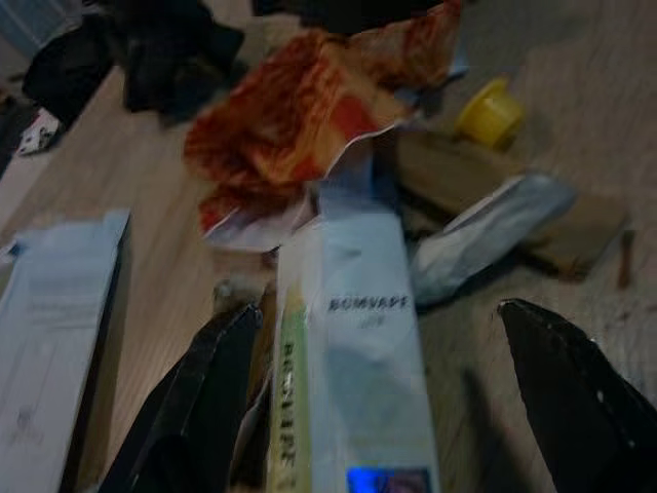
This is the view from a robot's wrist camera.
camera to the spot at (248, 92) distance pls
Approx. 170 millimetres

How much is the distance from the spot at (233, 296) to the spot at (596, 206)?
Approx. 142 millimetres

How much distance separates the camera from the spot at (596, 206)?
Approx. 157 millimetres

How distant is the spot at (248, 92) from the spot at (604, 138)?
Approx. 146 millimetres

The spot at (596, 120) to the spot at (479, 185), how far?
Approx. 60 millimetres

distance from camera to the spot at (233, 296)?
Approx. 166 millimetres

